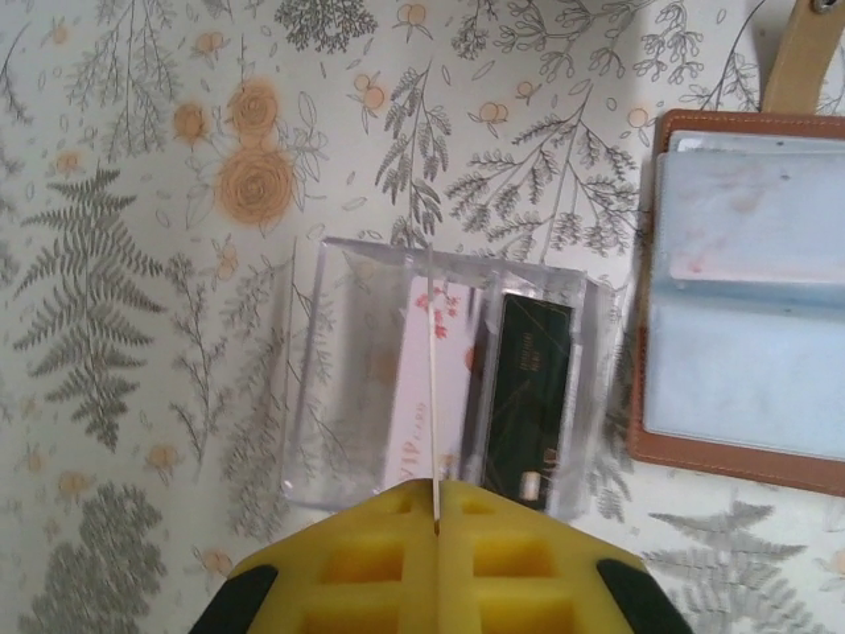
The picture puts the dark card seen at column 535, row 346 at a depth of 20.8 cm.
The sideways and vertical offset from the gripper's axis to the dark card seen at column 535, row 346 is 4.2 cm to the right and 3.0 cm down.
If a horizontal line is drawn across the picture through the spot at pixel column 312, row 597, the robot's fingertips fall above it.
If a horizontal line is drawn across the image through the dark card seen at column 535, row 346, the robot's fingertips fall below it.
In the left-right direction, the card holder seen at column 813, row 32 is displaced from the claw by 16.0 cm to the right.
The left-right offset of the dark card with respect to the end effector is 4.2 cm to the right.
